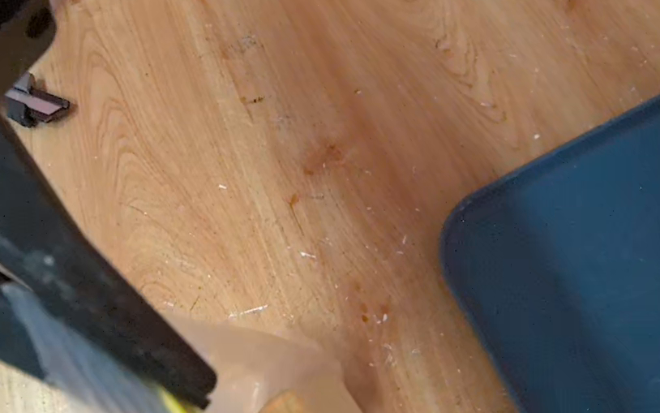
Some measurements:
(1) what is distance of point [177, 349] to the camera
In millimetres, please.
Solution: Maybe 87 mm.
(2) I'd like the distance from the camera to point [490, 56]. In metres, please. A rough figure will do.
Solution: 0.35 m, roughly.
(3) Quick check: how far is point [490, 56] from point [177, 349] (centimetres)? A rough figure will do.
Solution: Roughly 31 cm in a straight line.
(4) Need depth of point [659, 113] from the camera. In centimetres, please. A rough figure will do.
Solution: Point [659, 113] sits about 32 cm away.
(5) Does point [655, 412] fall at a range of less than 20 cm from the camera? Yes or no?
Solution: No.
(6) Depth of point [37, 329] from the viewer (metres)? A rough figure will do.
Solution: I'd say 0.08 m.
